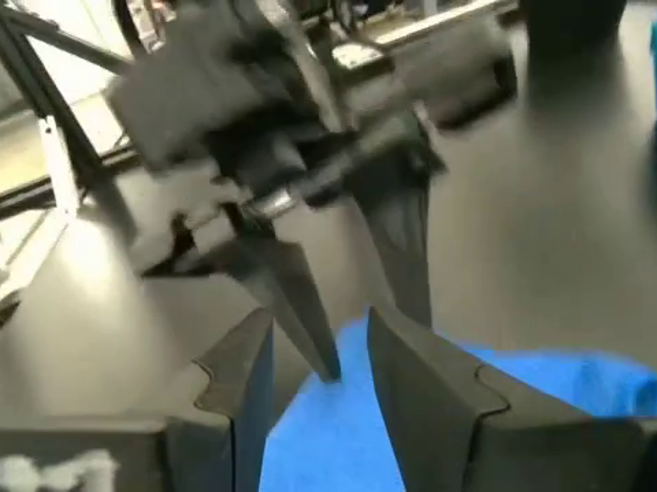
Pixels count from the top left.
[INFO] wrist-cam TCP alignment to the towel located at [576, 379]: right 0.102 meters; down 0.048 meters
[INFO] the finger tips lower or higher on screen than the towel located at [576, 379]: higher
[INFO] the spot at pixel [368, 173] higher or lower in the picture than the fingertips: higher
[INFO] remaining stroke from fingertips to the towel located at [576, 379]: 0.042 meters
